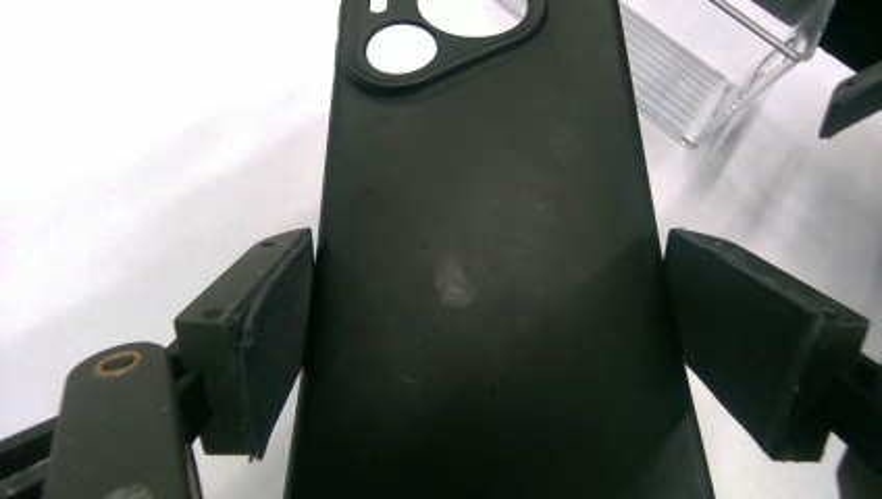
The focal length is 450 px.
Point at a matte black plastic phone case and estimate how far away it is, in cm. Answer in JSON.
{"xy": [494, 375], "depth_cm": 8.6}
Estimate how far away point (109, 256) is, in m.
0.164
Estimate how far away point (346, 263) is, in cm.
9.6
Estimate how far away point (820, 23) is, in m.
0.242
